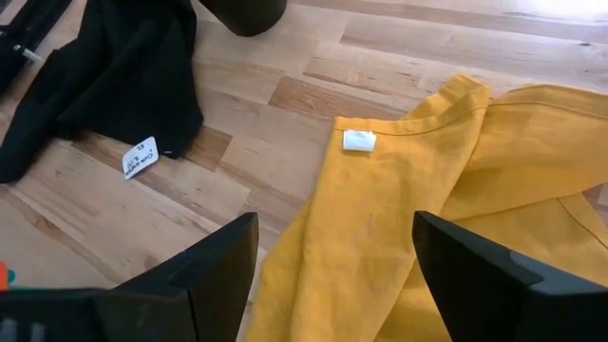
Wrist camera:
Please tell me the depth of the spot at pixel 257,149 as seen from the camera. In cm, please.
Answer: 31.4 centimeters
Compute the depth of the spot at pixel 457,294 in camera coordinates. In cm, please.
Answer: 7.9 centimeters
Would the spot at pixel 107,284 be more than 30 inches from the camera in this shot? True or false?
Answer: false
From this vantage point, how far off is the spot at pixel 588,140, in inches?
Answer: 7.4 inches
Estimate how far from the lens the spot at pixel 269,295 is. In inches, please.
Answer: 9.7 inches
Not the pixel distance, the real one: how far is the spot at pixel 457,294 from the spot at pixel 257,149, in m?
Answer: 0.258 meters
